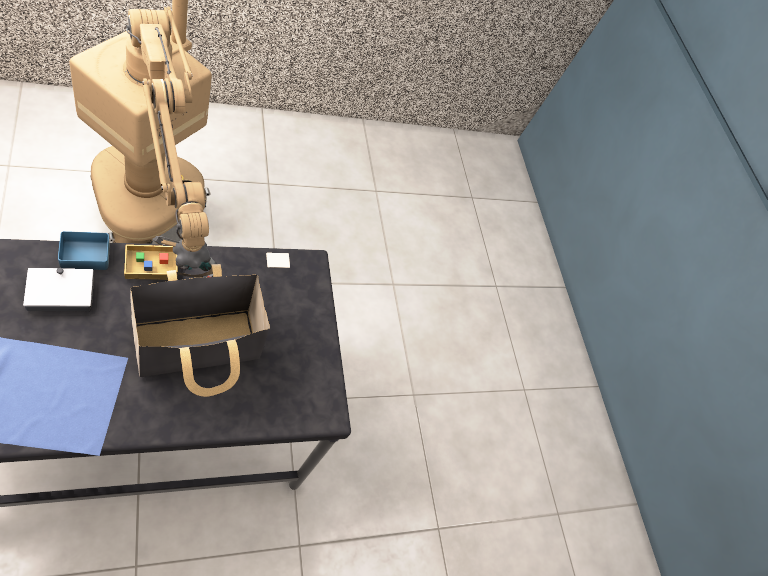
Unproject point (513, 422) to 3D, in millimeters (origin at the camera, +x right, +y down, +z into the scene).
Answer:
(628, 652, 3058)

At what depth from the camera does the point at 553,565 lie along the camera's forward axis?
2763 millimetres

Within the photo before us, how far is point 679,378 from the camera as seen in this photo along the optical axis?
2807mm

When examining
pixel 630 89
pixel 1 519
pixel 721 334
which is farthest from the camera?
pixel 630 89

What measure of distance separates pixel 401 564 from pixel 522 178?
2.410 metres

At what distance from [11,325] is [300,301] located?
0.872 meters

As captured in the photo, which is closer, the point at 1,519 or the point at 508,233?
the point at 1,519

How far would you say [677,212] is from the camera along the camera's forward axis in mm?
2831

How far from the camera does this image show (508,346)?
10.741 feet

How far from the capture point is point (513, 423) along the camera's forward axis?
3056 mm

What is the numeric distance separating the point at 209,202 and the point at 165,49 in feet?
4.027

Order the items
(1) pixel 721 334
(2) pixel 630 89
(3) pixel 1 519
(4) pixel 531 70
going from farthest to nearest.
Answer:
(4) pixel 531 70 → (2) pixel 630 89 → (1) pixel 721 334 → (3) pixel 1 519

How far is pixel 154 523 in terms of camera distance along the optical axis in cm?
237.4

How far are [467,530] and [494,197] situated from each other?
193.7 centimetres

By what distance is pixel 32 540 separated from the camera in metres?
2.231

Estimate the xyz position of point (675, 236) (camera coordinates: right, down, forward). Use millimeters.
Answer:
(1312, -232, 2840)

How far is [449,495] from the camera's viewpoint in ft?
9.113

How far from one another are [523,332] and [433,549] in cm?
123.4

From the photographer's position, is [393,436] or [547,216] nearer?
[393,436]

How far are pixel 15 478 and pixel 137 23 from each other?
1669mm

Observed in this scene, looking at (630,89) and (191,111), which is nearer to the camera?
(191,111)

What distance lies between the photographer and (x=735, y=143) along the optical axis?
2.538m

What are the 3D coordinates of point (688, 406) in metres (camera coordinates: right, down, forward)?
(1.330, 0.518, 2.757)
